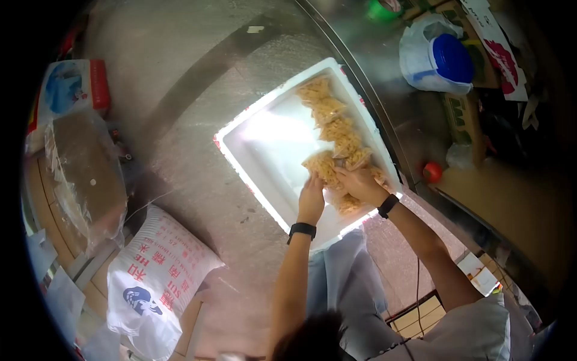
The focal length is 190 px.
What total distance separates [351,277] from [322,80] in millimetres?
528

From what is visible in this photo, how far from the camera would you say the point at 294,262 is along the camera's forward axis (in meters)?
0.361

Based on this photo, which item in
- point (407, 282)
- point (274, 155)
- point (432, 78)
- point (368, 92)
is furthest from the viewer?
point (407, 282)

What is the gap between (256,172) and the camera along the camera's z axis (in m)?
0.584

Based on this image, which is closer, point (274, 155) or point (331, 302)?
point (331, 302)

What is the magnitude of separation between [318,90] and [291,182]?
1.003 feet

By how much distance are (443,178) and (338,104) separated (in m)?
0.403

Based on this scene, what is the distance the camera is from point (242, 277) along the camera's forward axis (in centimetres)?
79.5

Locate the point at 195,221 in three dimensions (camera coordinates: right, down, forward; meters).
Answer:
(-0.449, 0.143, 0.657)

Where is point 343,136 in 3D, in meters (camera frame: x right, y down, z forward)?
(0.105, -0.137, 0.489)

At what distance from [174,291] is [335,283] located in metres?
0.500

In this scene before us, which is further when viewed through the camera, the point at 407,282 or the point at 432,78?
the point at 407,282

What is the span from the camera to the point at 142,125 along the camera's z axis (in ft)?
1.585

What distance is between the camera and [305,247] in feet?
1.280

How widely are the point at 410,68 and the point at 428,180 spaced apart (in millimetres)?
336

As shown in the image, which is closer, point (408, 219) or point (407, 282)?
point (408, 219)

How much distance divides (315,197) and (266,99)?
0.265 metres

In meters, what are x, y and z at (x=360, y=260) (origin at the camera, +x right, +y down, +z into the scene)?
(0.178, 0.237, 0.543)

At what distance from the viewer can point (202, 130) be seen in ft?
1.777

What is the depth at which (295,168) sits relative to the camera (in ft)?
1.957

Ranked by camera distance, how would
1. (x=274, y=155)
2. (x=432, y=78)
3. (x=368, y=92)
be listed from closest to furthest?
(x=432, y=78)
(x=368, y=92)
(x=274, y=155)

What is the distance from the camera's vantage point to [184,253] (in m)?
0.512

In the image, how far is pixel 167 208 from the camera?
62.3 centimetres
